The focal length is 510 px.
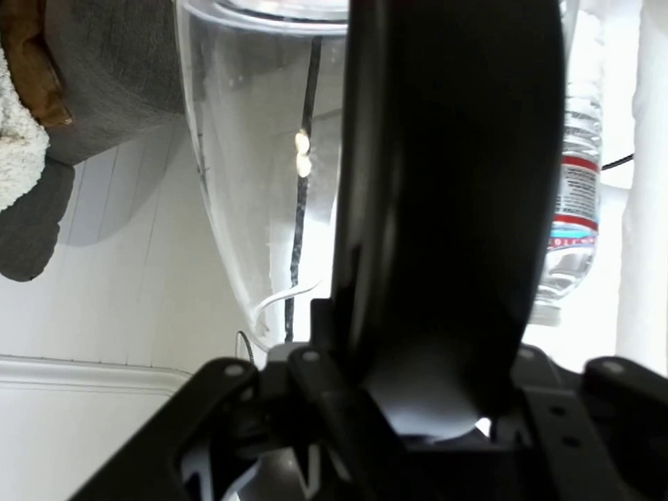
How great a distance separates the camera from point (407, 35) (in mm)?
88

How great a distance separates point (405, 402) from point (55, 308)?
1.316m

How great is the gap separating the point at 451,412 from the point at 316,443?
0.107ft

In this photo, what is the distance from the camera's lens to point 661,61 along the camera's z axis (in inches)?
11.71

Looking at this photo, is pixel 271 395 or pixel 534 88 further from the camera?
pixel 271 395

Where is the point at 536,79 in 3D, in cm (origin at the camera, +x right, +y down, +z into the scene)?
(3.5, -3.0, 9.1)

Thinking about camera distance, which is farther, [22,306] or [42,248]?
[22,306]

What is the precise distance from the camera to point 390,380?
110 mm

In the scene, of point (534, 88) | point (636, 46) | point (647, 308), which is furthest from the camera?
point (636, 46)

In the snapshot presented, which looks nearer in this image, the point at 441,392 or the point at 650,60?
the point at 441,392

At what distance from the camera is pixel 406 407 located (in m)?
0.114

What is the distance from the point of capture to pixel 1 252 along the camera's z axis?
91.4cm

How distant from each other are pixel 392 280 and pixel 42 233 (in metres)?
1.050

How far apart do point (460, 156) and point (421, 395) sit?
0.053m

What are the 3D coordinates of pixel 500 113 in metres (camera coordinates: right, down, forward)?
(0.029, -0.024, 0.091)

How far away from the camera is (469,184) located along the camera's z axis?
9.4cm

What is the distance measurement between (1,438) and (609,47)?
1248 millimetres

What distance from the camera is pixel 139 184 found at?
4.948 ft

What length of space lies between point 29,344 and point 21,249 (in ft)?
1.071

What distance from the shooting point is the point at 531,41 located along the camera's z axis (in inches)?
3.52

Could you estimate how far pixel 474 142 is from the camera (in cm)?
9.2

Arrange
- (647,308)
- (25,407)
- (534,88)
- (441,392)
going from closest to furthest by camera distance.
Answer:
(534,88) < (441,392) < (647,308) < (25,407)

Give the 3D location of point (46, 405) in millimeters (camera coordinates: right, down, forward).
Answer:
(-667, 359, 1141)
